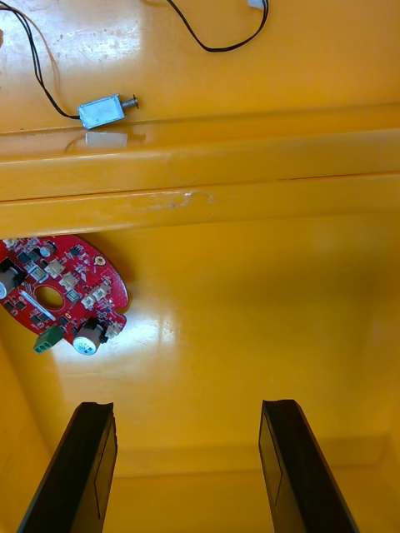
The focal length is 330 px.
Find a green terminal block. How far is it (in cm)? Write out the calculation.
Location: (50, 337)
Edge pixels: (36, 351), (59, 328)
Size in the image = sqrt((59 - 36)**2 + (351 - 328)**2) = 33 px
Actual size ~ 2.2 cm
Distance = focal length * actual size / size in the image = 330 * 2.2 / 33 = 22.0 cm
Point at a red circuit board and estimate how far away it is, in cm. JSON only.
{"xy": [87, 269], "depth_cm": 19.3}
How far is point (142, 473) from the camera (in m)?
0.304
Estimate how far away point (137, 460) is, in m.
0.296
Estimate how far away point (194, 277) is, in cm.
21.2
